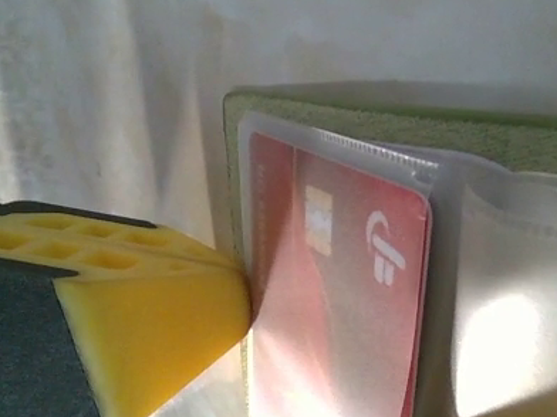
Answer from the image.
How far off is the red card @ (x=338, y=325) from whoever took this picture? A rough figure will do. About 11 cm.
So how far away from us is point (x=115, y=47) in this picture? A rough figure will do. About 18 cm.
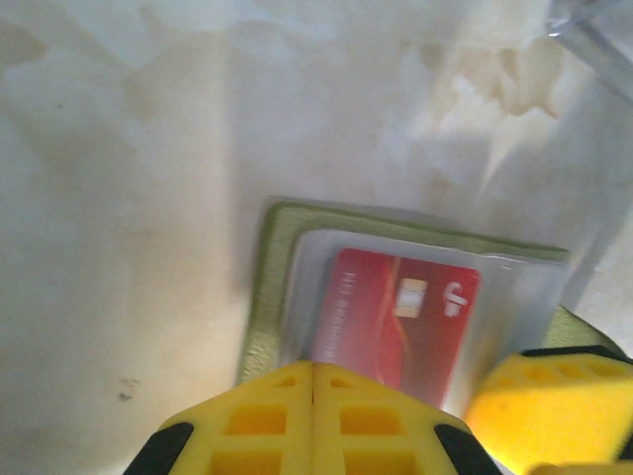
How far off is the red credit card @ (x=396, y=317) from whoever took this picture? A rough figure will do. About 11 cm.
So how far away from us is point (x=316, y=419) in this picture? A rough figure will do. About 7 cm.
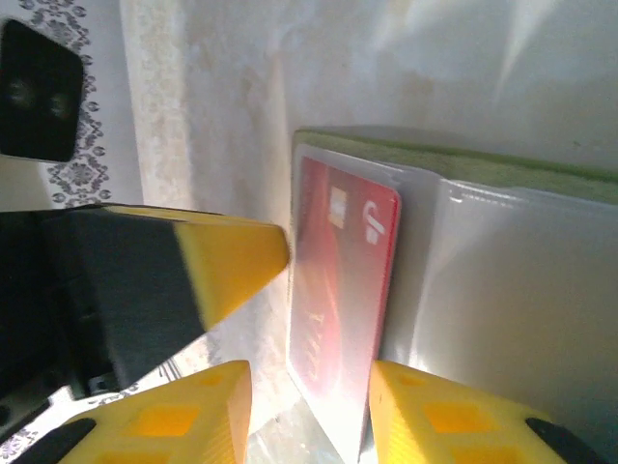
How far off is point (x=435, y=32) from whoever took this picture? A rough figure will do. About 9 cm.
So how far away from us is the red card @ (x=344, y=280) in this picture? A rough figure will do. About 12 cm.
